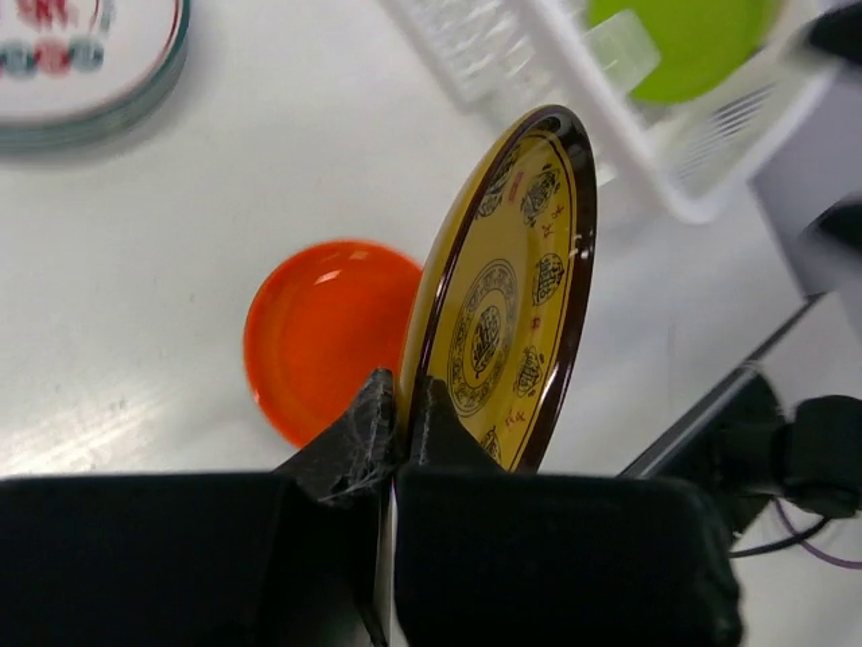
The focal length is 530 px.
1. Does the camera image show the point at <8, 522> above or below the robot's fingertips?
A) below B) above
A
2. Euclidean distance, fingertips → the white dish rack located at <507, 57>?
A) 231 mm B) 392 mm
B
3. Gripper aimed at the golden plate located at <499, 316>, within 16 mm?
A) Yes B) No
B
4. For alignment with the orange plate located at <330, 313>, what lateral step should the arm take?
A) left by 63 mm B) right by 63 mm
A
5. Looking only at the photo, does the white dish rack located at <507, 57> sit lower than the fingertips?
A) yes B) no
B
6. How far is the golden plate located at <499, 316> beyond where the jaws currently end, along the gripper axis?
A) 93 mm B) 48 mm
B
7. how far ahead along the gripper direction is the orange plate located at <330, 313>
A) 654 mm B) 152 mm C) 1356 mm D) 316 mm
B
